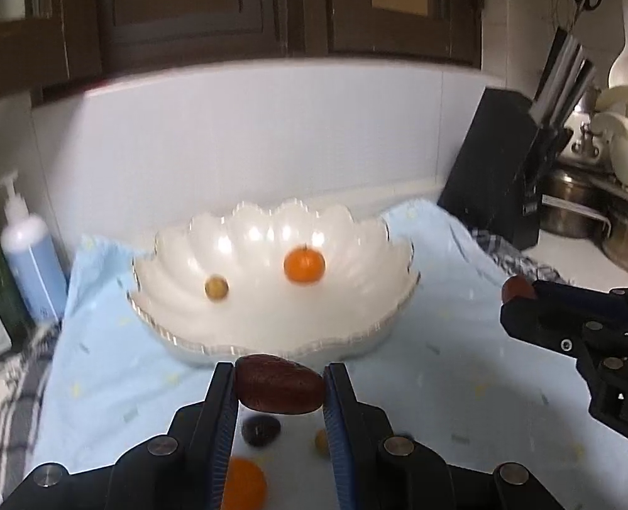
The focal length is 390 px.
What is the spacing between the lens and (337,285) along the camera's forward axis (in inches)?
17.24

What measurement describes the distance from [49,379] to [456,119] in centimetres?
69.9

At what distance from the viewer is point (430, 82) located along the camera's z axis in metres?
0.56

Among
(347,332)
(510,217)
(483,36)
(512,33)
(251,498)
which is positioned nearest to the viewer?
(251,498)

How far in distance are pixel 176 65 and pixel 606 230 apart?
74.4cm

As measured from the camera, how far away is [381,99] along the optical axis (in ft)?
1.75

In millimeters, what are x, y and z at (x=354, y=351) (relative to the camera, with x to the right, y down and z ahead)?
(33, 78, 307)

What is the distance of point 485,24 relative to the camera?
62.4cm

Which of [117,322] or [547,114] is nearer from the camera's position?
[117,322]

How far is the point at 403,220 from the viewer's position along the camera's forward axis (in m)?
0.57

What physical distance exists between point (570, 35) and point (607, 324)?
41.1 cm

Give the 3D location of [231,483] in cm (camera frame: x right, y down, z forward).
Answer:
(-4.8, 14.0, 20.4)

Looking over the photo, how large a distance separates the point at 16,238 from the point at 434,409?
0.43m

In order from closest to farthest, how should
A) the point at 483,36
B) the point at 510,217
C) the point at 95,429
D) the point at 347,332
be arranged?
the point at 95,429 < the point at 347,332 < the point at 510,217 < the point at 483,36

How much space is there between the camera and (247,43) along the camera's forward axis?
54.1cm

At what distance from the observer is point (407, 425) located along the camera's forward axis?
277 millimetres

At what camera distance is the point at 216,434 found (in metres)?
0.08

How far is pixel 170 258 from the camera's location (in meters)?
0.42

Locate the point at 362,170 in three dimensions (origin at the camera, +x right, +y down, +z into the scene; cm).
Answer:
(7.4, -12.8, 57.5)

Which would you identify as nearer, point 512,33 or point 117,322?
point 117,322

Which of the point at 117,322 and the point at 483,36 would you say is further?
the point at 483,36

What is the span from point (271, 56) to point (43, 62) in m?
0.34

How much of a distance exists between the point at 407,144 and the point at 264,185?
245 mm
